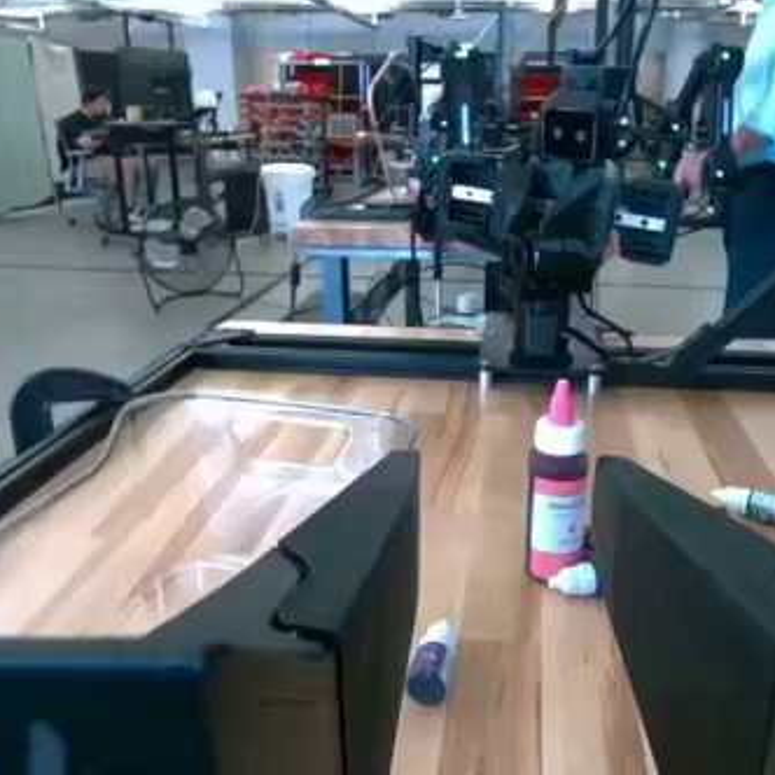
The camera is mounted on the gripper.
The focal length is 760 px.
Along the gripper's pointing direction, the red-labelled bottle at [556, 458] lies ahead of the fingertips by 27.7 centimeters.
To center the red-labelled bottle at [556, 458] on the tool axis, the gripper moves 4.7 centimeters right and 13.7 centimeters down.
